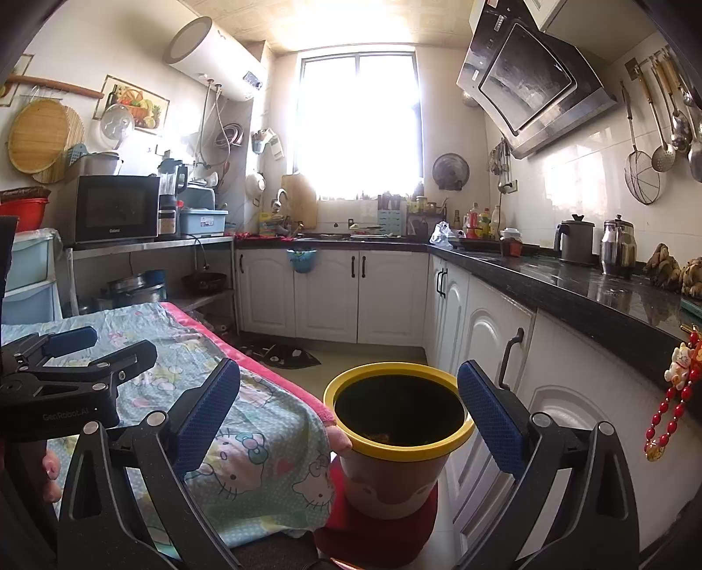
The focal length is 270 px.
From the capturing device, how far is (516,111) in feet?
3.061

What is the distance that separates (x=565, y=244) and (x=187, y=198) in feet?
6.724

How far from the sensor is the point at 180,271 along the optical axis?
5.353ft

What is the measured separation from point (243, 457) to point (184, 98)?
2.159 metres

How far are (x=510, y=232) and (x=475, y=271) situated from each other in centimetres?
37.6

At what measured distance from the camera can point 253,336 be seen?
6.032 ft

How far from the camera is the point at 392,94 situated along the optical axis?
1962mm

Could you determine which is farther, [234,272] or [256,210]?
[256,210]

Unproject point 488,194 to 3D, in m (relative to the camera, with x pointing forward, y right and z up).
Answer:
(1.877, 1.134, 0.752)

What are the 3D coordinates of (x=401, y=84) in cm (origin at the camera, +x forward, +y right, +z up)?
(192.6, 48.6, 187.5)

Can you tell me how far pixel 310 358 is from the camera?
1.676 meters

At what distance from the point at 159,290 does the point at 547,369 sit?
1435mm

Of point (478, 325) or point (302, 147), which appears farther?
point (302, 147)

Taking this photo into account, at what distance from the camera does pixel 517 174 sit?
53.04 inches

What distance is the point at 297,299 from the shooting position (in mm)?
1713

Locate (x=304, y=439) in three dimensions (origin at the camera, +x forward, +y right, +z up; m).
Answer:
(0.288, -0.054, -0.185)

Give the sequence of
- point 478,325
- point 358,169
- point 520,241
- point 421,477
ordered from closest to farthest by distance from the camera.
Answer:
point 421,477
point 478,325
point 520,241
point 358,169

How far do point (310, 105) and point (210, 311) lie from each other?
202.3 cm

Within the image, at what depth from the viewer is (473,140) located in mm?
1829

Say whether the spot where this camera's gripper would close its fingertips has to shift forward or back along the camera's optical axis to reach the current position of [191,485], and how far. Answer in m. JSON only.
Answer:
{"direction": "forward", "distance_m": 0.045}

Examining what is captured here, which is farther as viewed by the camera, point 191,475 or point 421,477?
point 421,477

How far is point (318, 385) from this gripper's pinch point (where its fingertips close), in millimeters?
1359

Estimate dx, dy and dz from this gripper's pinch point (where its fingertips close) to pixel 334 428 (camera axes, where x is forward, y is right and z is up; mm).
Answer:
(191, -20, -149)

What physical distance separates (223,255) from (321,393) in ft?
3.743

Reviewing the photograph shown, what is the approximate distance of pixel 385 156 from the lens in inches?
81.44

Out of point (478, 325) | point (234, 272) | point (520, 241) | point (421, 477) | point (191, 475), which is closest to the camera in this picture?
point (191, 475)

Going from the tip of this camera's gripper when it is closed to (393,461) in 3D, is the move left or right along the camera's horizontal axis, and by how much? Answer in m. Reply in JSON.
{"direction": "right", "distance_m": 0.060}
